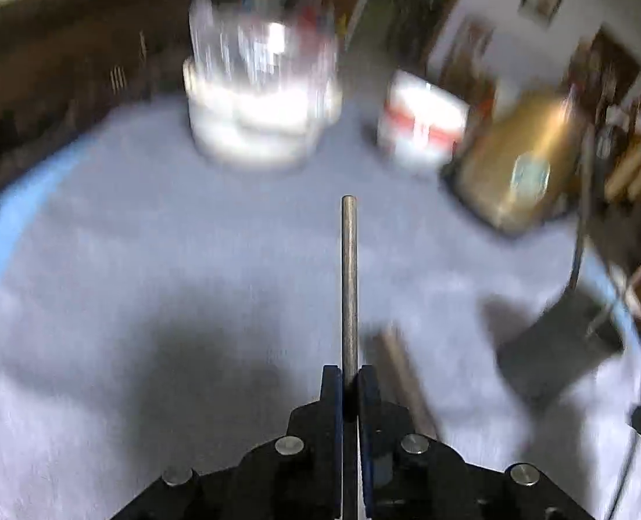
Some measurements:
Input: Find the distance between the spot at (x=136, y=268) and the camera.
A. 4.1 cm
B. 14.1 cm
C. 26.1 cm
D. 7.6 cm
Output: C.
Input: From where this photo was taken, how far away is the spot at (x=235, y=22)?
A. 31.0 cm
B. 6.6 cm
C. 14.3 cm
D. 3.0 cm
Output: A.
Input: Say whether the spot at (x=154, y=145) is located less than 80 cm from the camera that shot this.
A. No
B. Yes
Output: B.
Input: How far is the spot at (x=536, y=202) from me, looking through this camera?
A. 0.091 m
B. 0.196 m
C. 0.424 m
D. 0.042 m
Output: C.
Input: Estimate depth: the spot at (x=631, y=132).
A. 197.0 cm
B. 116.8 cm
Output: A.
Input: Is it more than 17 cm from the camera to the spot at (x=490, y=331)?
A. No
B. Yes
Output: B.
